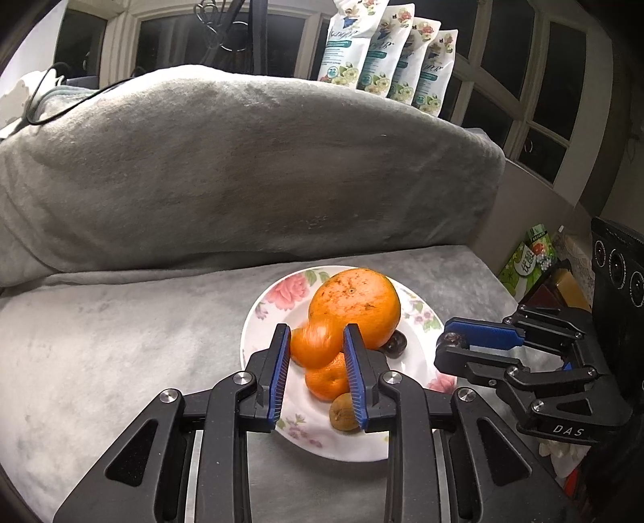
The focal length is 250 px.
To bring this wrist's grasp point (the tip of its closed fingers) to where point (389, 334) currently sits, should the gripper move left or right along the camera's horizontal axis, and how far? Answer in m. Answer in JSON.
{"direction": "right", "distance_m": 0.056}

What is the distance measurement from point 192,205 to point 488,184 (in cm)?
41.8

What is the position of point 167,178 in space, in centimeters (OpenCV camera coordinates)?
(-12.5, -7.4, 16.9)

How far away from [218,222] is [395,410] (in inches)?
8.27

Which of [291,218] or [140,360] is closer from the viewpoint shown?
[140,360]

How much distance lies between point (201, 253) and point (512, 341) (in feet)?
0.94

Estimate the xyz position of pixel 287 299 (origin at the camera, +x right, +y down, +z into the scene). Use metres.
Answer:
(-0.026, 0.028, 0.214)

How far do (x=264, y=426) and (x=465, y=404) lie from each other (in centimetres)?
6.5

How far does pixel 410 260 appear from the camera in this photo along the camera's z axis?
326mm

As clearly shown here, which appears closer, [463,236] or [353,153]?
[353,153]

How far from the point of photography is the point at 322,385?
15.4cm

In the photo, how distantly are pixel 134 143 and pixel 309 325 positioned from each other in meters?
0.20

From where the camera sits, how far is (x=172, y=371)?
16.2cm

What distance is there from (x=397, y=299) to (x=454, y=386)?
89 mm

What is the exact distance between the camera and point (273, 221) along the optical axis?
0.24 m

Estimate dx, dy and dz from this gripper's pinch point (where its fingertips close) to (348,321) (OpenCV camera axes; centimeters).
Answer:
(2.2, 0.3, 4.1)

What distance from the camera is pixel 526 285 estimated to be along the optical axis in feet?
1.73

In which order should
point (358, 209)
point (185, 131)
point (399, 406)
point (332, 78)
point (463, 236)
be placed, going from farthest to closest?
point (463, 236), point (332, 78), point (358, 209), point (185, 131), point (399, 406)

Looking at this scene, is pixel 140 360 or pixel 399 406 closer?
pixel 399 406

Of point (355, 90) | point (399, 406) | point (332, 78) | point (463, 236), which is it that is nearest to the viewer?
point (399, 406)

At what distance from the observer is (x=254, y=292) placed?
0.24 metres

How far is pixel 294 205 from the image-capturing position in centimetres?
24.0

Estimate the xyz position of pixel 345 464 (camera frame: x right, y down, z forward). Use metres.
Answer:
(0.020, 0.139, 0.134)

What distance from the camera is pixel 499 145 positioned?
1267 mm

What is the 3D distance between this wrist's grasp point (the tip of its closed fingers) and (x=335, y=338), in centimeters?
3.8

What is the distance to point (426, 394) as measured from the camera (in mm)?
73

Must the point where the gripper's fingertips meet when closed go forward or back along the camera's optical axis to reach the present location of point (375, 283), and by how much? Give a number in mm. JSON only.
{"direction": "forward", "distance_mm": 53}
